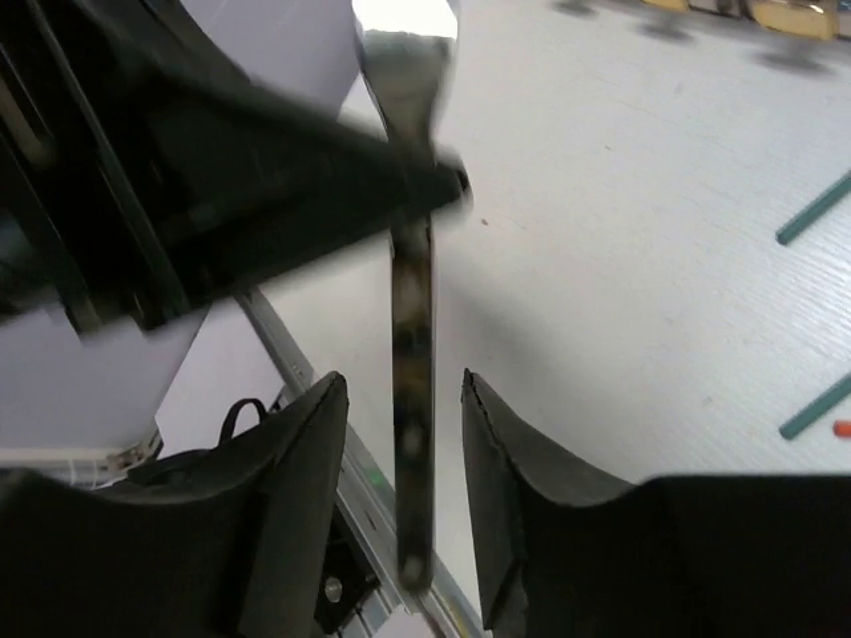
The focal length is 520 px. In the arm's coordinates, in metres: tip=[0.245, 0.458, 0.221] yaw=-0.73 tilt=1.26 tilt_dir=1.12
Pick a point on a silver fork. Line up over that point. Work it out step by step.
Silver fork: at (406, 36)
Where the gripper would land: (413, 386)
Error right in the image ≈ 0.031 m
Error up in the image ≈ 0.078 m
Image right, in the arm's axes = (cos(yaw), sin(yaw)) = (cos(-0.73), sin(-0.73)) = (0.745, -0.667)
Image up, in the arm's axes = (-sin(yaw), cos(yaw)) = (0.667, 0.745)
Move = error right × image right + error up × image up = 0.031 × (0.745, -0.667) + 0.078 × (0.667, 0.745) = (0.075, 0.037) m
Target = tip + move = (0.245, 0.458) + (0.075, 0.037) = (0.320, 0.495) m
Distance to move = √(0.075² + 0.037²) = 0.084 m
Already lined up (within 0.02 m)? 0.084 ≥ 0.02, so no
